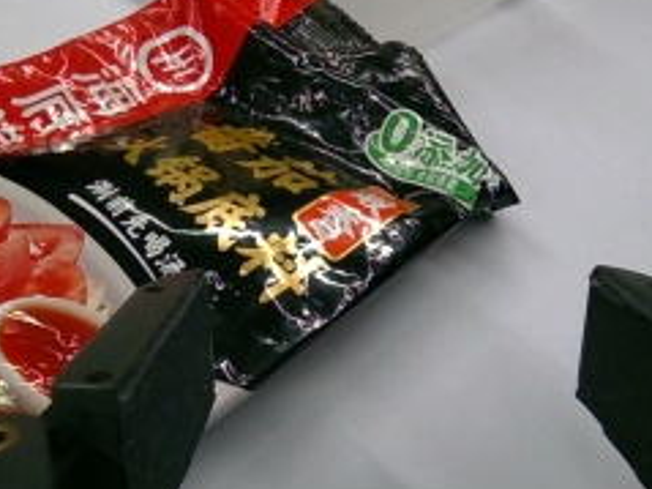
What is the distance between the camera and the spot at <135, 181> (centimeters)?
15.6
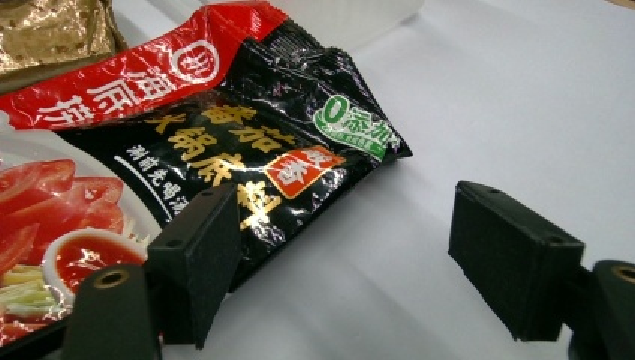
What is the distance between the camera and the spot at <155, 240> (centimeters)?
6.7
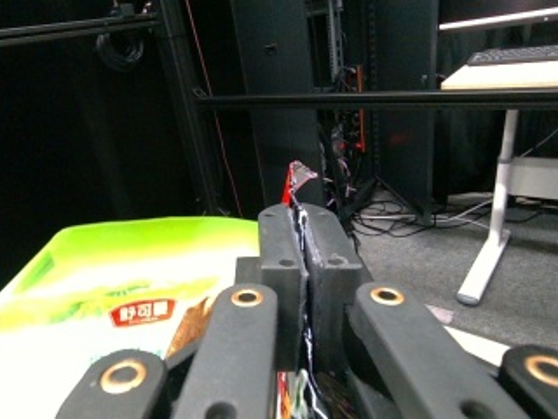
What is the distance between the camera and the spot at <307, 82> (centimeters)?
146.9
